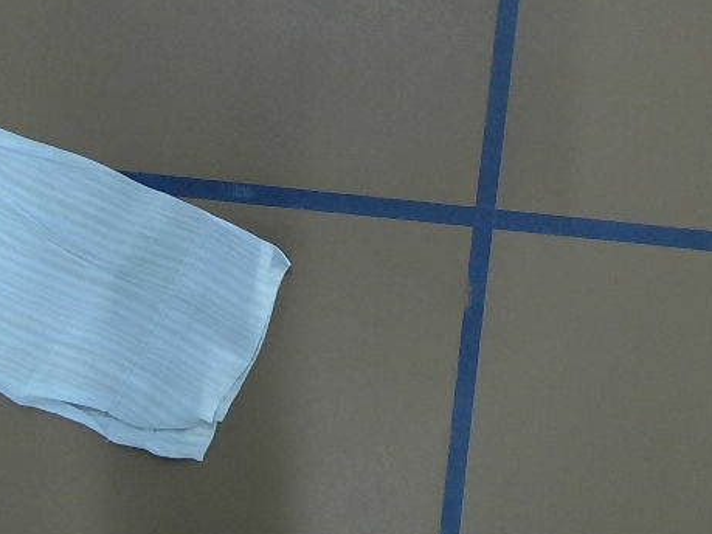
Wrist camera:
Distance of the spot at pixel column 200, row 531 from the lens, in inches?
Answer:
Around 14.2 inches.
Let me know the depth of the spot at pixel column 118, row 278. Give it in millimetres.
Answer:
Around 354 millimetres.
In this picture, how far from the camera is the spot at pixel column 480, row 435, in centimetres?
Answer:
Around 36.0 centimetres.
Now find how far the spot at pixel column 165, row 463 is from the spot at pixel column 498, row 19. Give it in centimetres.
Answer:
Around 27.7 centimetres.
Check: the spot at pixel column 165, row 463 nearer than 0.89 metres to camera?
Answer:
Yes.
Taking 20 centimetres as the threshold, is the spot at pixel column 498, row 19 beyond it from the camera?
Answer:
Yes.
